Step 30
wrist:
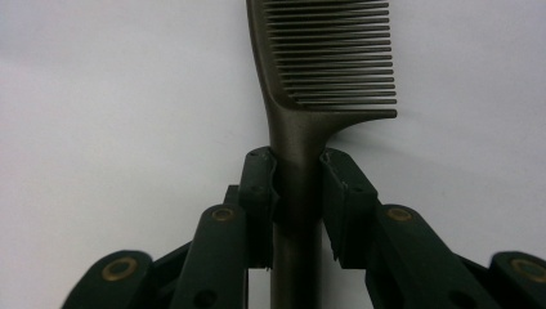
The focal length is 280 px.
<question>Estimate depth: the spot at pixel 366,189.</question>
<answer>2.6 in</answer>
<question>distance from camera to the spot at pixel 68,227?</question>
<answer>5.0 in</answer>
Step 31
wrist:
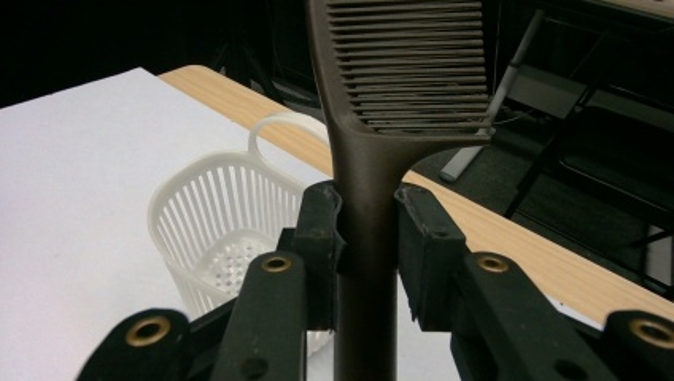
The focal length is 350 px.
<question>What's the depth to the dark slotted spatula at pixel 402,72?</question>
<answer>3.3 in</answer>
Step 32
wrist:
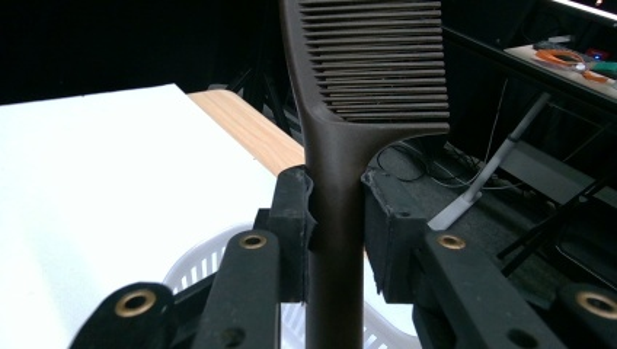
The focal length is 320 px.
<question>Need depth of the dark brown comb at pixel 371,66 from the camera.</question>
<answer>3.3 in</answer>
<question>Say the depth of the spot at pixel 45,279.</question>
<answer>8.7 in</answer>
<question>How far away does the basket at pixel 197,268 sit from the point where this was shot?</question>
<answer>6.6 in</answer>
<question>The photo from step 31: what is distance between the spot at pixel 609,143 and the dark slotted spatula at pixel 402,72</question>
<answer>43.3 in</answer>
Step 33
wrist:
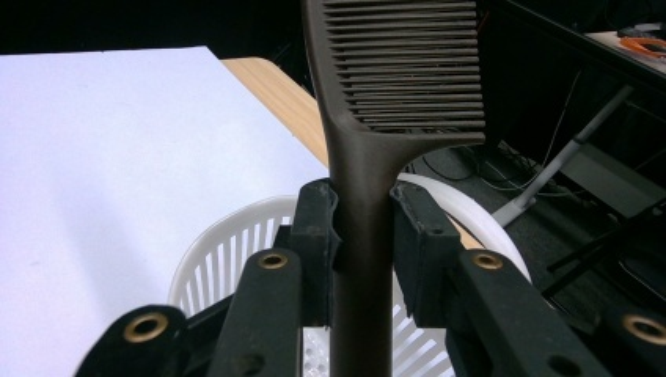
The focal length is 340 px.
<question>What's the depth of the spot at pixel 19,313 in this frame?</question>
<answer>7.1 in</answer>
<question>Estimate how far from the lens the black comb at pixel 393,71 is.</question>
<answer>3.4 in</answer>
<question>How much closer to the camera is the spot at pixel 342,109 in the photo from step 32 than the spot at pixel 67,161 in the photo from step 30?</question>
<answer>1.6 in</answer>
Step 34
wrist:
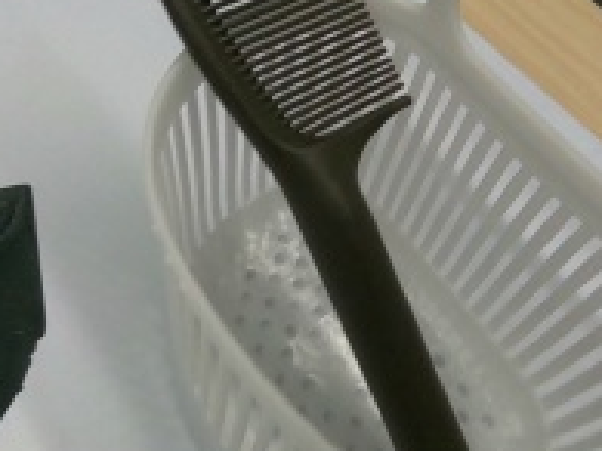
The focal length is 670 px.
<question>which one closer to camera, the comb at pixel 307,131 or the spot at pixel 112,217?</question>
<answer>the comb at pixel 307,131</answer>
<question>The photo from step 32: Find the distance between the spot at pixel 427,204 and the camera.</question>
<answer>59.3 in</answer>
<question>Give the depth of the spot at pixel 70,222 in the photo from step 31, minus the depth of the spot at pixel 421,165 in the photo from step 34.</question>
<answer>3.9 in</answer>
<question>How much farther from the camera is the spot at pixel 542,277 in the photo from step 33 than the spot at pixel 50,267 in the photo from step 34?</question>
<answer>40.6 in</answer>
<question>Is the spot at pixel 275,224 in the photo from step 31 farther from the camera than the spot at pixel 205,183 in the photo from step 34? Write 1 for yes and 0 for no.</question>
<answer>1</answer>
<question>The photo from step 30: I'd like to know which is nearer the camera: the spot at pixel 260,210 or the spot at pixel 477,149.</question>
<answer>the spot at pixel 260,210</answer>
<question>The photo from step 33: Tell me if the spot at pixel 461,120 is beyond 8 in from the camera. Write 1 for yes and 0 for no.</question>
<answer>0</answer>
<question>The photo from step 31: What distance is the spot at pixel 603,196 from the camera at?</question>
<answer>34.3 in</answer>
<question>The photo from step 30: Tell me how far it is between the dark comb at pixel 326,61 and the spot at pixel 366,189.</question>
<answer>1.6 in</answer>
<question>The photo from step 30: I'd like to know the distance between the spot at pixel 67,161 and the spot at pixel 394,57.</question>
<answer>6.0 in</answer>
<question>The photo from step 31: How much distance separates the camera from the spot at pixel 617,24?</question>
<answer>28.1 in</answer>
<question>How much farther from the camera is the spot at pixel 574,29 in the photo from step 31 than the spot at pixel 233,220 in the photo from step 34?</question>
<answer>39.0 in</answer>
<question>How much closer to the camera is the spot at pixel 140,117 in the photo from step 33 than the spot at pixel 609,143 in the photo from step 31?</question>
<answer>23.6 in</answer>
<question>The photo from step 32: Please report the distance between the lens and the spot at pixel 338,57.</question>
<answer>3.4 in</answer>
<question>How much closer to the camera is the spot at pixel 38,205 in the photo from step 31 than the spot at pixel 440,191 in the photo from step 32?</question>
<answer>51.2 in</answer>
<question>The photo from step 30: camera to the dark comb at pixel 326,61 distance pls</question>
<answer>3.3 in</answer>
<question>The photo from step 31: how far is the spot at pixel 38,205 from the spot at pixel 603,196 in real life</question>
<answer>43.3 in</answer>
